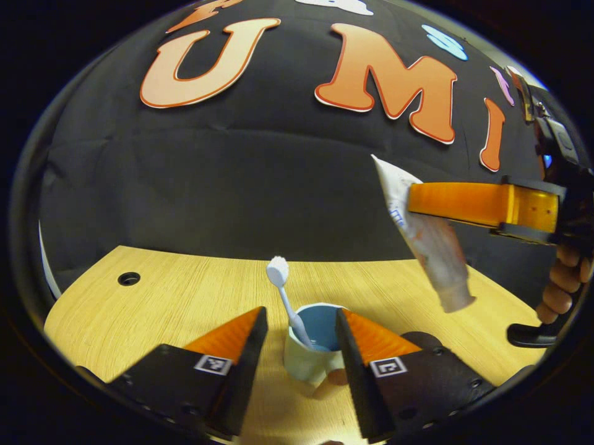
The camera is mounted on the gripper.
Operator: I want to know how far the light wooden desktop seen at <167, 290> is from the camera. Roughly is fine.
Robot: ~31 cm
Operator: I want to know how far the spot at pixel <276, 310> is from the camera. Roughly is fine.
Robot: ~32 cm
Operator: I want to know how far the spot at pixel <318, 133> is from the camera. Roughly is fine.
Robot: ~36 cm
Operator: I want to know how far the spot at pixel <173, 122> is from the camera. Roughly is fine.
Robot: ~29 cm
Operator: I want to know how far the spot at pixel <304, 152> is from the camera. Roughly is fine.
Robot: ~37 cm
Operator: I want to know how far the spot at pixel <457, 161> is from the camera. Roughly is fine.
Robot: ~37 cm
